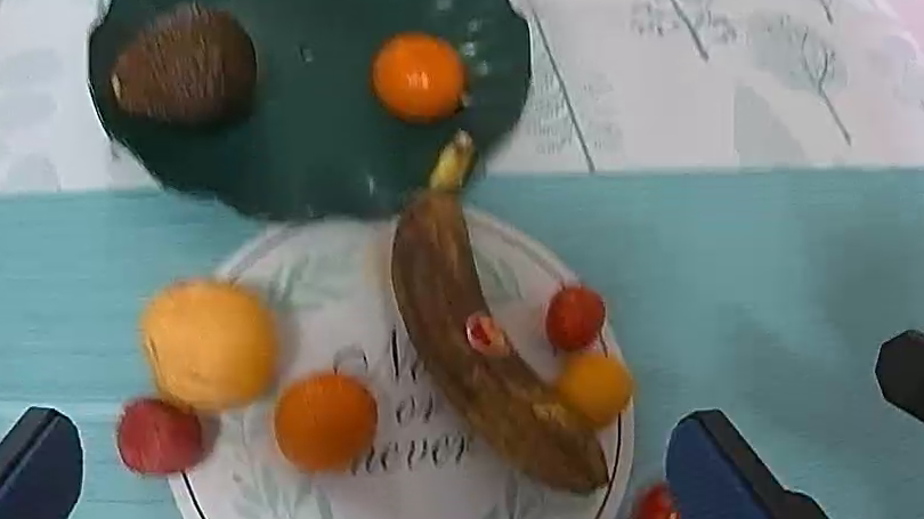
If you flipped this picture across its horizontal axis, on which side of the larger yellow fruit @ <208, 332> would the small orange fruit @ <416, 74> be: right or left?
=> right
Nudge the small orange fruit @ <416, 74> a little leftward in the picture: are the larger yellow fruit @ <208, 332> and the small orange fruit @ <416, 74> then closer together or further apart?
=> closer together
